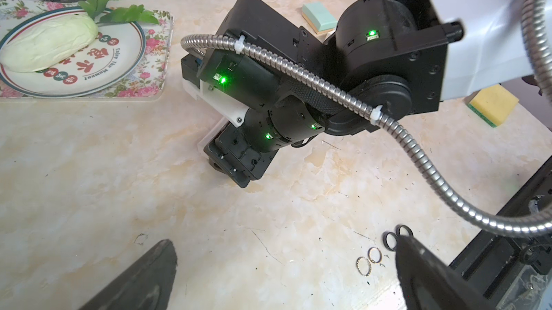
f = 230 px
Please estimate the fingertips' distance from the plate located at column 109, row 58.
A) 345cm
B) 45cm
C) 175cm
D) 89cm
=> B
